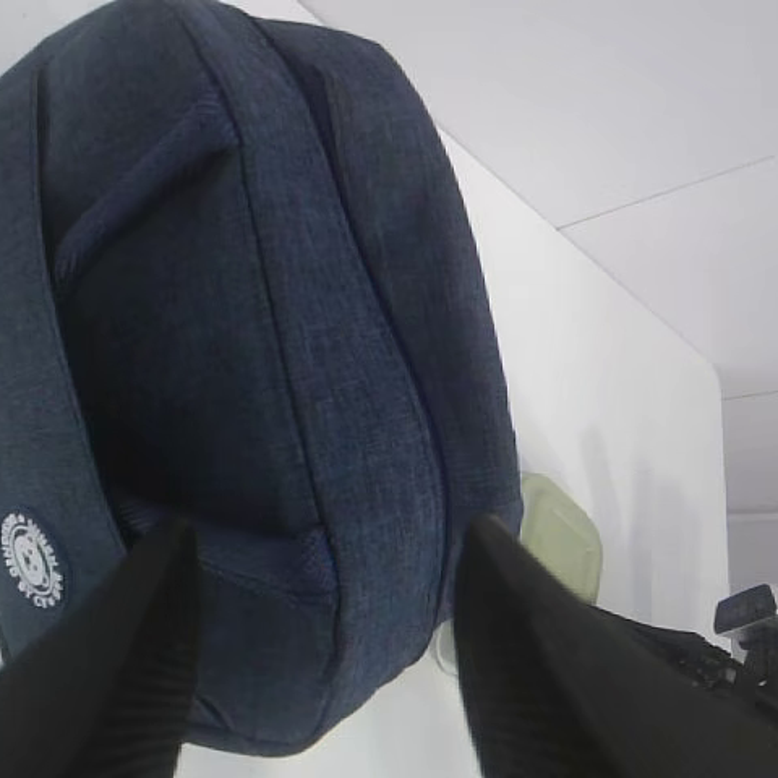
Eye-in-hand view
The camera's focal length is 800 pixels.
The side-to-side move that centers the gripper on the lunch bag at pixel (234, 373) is 2 cm left.
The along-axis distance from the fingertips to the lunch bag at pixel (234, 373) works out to 9 cm.
